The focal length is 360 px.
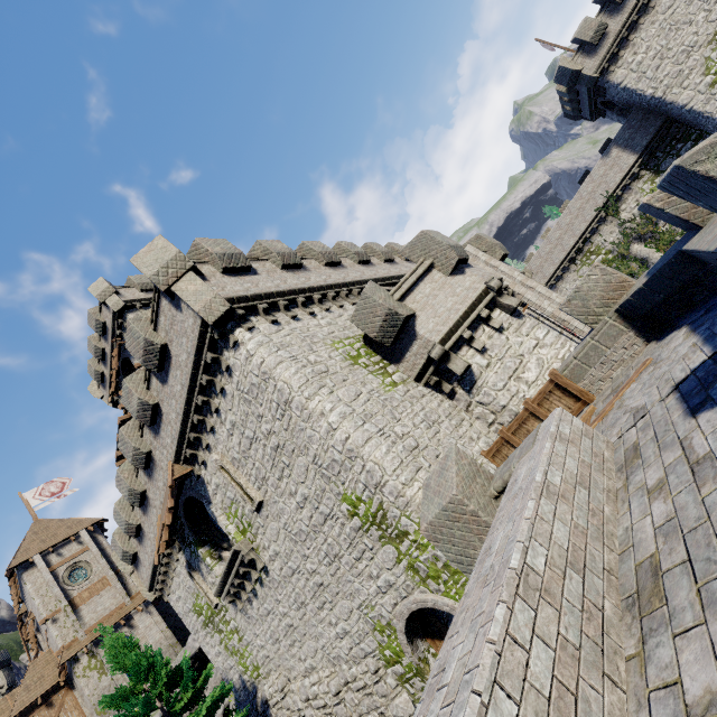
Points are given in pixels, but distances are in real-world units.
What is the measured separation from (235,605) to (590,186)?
41.6m

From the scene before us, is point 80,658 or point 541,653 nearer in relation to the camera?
point 541,653

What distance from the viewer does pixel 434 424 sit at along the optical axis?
37.7 ft

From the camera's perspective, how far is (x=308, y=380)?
10.8m

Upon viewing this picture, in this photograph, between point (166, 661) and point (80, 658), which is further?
point (80, 658)

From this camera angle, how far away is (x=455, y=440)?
11.2m

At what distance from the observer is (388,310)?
12344mm

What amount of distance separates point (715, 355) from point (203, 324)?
476 inches

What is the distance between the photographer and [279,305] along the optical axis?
1335 cm

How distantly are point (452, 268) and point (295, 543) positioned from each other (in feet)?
37.2

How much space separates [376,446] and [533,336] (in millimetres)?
7064

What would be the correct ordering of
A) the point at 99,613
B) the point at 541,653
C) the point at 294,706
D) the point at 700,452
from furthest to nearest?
the point at 99,613 → the point at 294,706 → the point at 700,452 → the point at 541,653

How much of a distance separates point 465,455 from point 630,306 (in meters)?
5.13

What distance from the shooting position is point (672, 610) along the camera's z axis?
9.20 ft

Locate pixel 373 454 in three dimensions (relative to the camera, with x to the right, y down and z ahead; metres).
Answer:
(0.41, 2.59, 9.71)

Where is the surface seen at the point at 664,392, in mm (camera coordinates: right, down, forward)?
(4881, 544, 5711)

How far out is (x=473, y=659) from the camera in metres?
2.62

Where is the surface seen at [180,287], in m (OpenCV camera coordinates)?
(-5.80, -2.33, 11.72)

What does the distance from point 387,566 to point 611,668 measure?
837 centimetres

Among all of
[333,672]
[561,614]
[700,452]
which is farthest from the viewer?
[333,672]

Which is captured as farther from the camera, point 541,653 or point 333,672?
point 333,672

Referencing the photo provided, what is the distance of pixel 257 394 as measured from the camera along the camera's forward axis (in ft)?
38.2

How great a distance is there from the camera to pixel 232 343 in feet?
37.8
